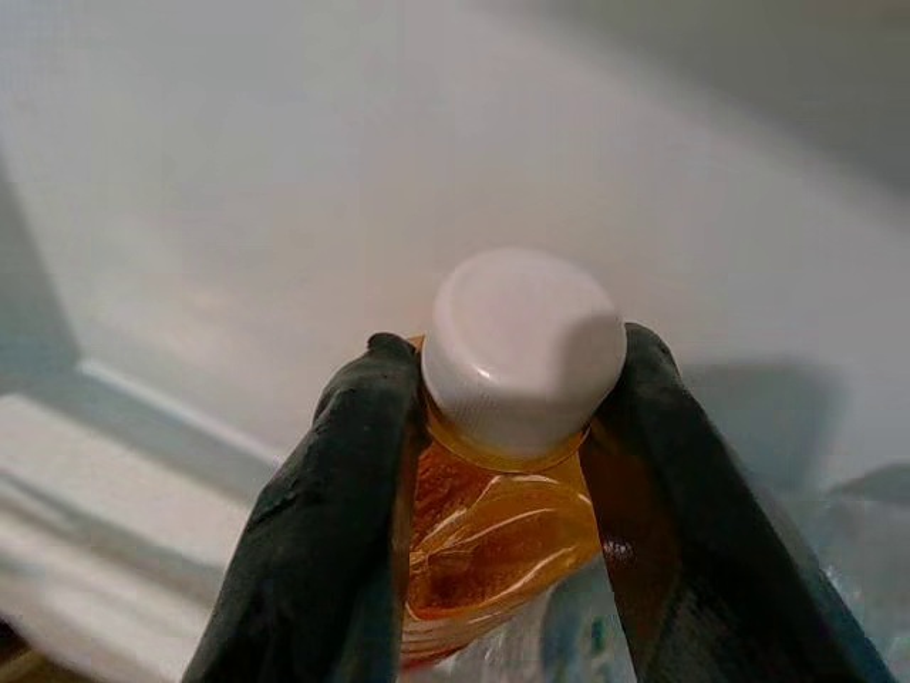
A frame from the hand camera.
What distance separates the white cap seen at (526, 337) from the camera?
0.077 metres
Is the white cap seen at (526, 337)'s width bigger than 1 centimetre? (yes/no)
Yes
